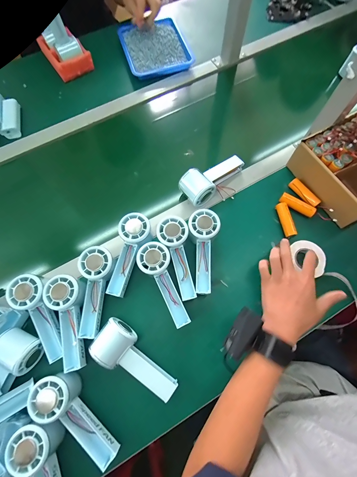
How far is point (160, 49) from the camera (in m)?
0.611
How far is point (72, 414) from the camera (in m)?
0.311
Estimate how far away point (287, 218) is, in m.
0.435
